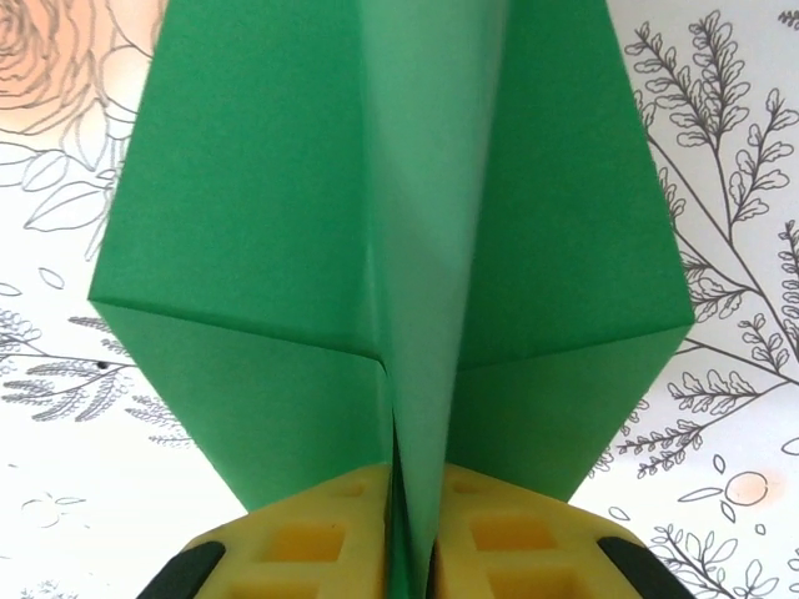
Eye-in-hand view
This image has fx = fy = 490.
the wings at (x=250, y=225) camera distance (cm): 7.5
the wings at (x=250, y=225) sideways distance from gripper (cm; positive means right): -2.5
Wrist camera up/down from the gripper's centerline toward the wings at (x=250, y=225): up
